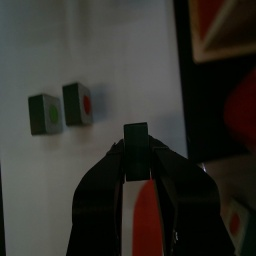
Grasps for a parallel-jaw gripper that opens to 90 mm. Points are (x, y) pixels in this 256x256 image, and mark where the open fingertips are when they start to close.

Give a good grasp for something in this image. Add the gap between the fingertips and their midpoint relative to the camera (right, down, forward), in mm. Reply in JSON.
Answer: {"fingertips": [[42, 84], [57, 148]], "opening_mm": 68, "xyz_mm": [-106, -12, 209]}

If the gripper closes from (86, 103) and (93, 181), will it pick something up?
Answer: No

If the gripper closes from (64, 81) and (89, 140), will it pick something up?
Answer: Yes

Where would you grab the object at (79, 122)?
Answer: [[78, 68], [86, 146]]

